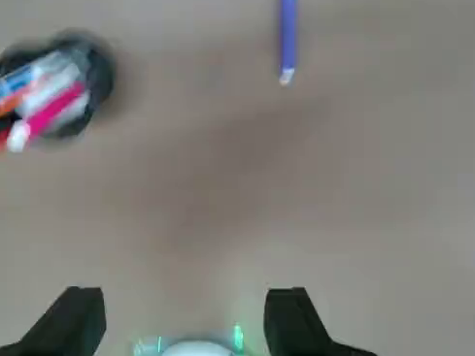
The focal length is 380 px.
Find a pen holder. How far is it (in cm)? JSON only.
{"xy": [44, 96], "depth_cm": 34.1}
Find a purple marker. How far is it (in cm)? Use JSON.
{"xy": [288, 9], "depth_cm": 37.9}
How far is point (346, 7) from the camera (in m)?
0.381
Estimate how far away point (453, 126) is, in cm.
44.0
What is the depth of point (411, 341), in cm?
62.2
